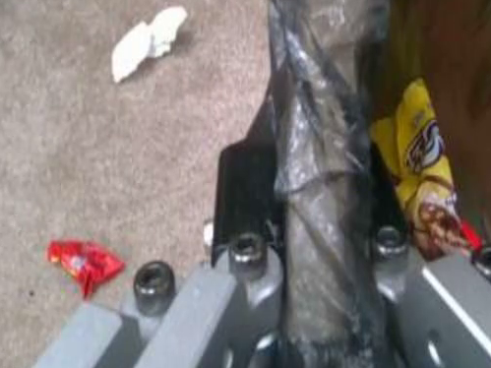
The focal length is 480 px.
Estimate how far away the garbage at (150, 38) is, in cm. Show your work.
Real size ≈ 11.0 cm
Opposite edges: (111, 62), (186, 17)
Size in the image = √((186 − 111)² + (62 − 17)²) = 87 px
Distance from the camera = focal length × real size / size in the image = 480 × 11.0 / 87 = 60.7 cm
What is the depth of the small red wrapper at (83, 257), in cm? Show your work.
Real size ≈ 5.8 cm
Opposite edges: (67, 240), (105, 281)
Size in the image = √((105 − 67)² + (281 − 240)²) = 56 px
Distance from the camera = focal length × real size / size in the image = 480 × 5.8 / 56 = 49.7 cm
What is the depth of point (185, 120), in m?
0.614
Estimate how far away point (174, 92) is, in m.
0.636
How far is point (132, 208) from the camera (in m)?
0.555
